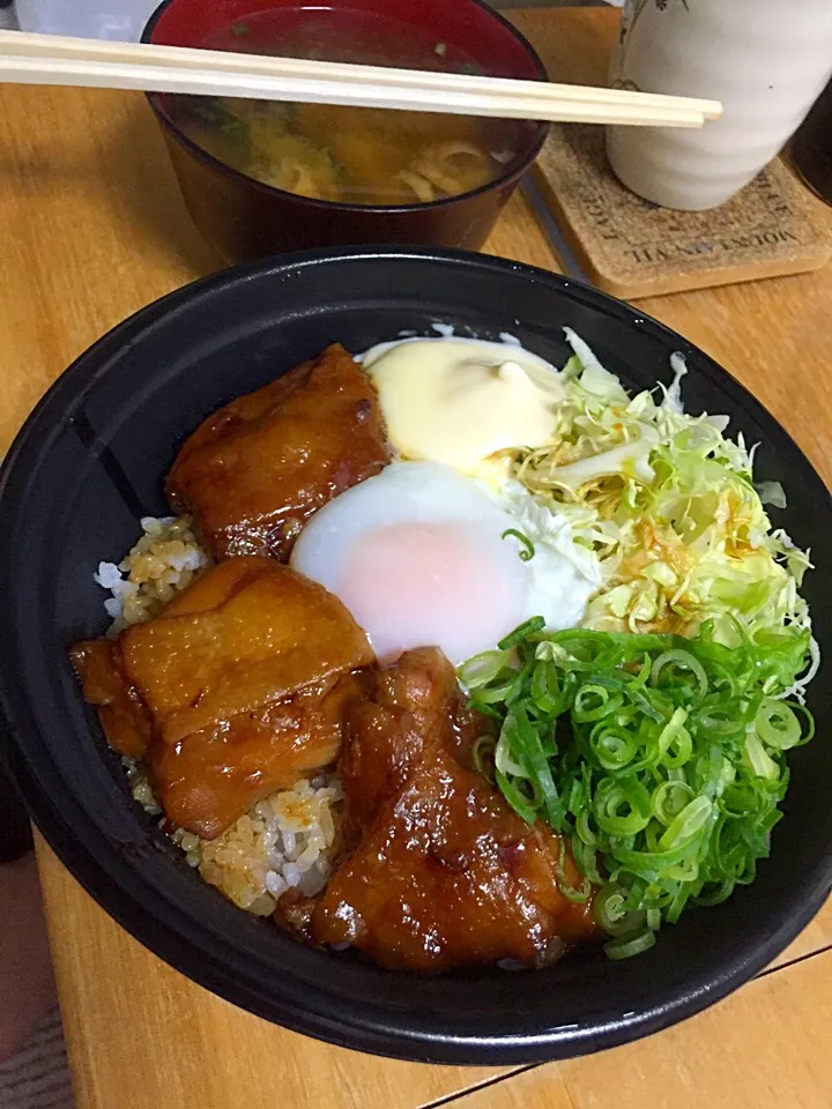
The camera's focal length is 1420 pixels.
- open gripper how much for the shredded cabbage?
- 59 mm
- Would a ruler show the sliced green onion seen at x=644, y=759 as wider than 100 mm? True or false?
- False
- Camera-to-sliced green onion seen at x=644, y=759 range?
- 296 mm
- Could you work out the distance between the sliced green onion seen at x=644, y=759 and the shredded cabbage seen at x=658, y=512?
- 72 mm
